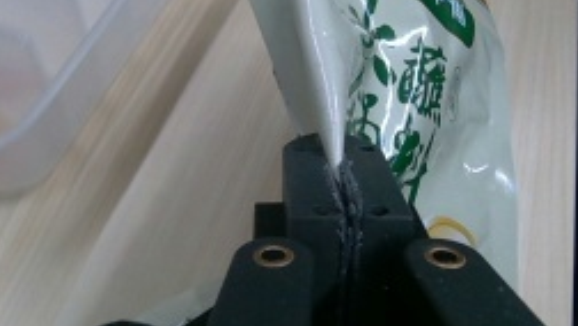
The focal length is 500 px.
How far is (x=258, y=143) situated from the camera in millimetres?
218

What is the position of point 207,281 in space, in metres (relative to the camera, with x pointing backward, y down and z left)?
(-0.189, 0.044, 0.031)

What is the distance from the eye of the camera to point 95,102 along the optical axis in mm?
207

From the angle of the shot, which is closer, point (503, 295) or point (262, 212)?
point (503, 295)

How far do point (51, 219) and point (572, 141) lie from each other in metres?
0.238

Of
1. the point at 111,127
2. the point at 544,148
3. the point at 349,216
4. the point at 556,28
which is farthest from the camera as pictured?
the point at 556,28

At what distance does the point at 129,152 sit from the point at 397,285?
0.156 meters

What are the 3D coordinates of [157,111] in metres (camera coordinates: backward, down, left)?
(-0.217, -0.023, 0.058)

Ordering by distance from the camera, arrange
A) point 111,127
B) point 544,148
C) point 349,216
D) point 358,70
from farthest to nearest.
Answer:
1. point 544,148
2. point 111,127
3. point 358,70
4. point 349,216

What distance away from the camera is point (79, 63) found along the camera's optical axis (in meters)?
0.163

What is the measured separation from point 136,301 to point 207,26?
13.3 centimetres

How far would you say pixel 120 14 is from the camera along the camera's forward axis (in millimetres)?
182

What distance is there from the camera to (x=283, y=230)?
88 millimetres

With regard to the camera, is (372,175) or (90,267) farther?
(90,267)

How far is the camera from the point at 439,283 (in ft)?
0.221

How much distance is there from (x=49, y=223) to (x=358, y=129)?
133 mm

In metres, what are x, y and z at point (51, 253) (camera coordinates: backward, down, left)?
(-0.184, 0.034, 0.088)

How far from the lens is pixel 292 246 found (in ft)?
0.242

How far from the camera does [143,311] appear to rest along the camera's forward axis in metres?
0.181

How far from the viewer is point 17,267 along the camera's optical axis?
0.180 metres

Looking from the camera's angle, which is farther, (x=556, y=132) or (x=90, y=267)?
(x=556, y=132)

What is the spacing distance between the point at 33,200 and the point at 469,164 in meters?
0.159

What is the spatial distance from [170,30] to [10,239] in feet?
0.382
